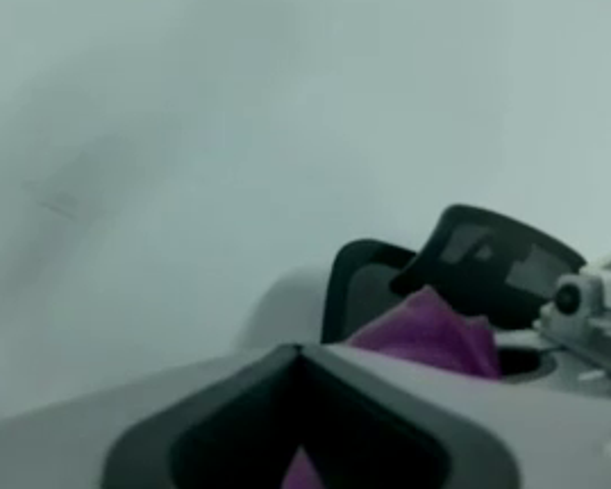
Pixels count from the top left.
Query: Can you tell if the chair at pixel column 500, row 264 is more than 1000 mm away from the camera? Answer in JSON.
Result: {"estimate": false}
Query: What's the depth of point column 339, row 148 in this frame? (Unit: mm) Roughly is fine. Answer in JSON.
Result: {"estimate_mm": 696}
Query: Give me the range from the camera to point column 360, row 126. (Unit: mm) Roughly is fine. Answer in JSON.
Result: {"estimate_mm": 696}
Query: Out of point column 553, row 226 and point column 139, row 60, which is closer in? Answer in JSON.
Result: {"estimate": "point column 139, row 60"}
Query: Report the depth value at point column 12, row 123. (Unit: mm) Roughly is fine. Answer in JSON.
Result: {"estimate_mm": 524}
Query: Tell me if point column 287, row 283 is beyond 1000 mm from the camera. Answer in JSON.
Result: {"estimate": false}
Query: In three-dimensional space, how far apart are the chair at pixel column 500, row 264 and point column 339, row 148? (Unit: mm) Roughly is fine. Answer in JSON.
Result: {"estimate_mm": 386}
